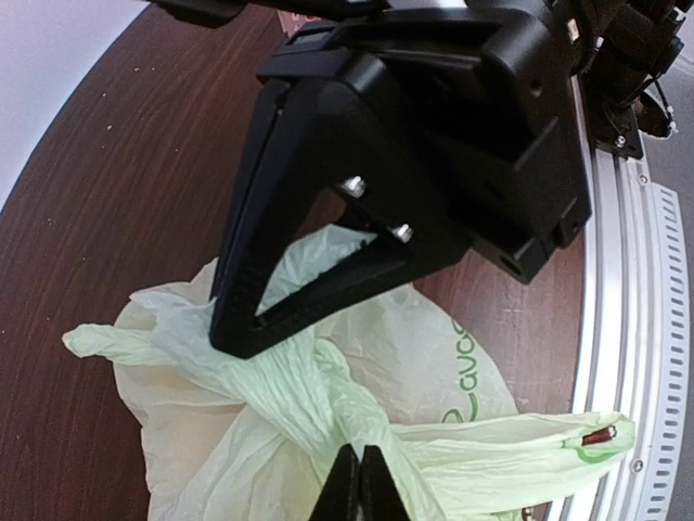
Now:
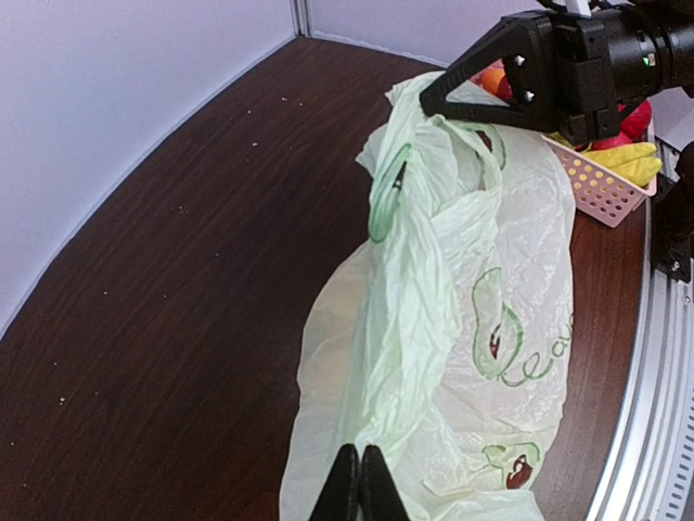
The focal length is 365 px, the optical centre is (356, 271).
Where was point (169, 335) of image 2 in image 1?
[58, 359]
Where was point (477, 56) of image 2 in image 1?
moved
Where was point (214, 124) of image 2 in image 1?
[72, 120]
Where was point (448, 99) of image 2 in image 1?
moved
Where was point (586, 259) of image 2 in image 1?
hidden
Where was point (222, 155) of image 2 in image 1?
[81, 150]
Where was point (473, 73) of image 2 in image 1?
moved
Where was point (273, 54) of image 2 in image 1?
[129, 27]
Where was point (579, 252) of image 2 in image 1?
hidden
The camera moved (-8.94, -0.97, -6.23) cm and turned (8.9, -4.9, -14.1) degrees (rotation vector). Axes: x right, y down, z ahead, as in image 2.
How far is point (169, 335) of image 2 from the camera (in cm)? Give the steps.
In image 1: (58, 359)
Lens distortion: too large to triangulate
Depth by eye ≈ 34.4 cm
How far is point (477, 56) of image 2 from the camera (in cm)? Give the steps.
In image 1: it moved, so can't triangulate
Depth by eye ≈ 16.6 cm
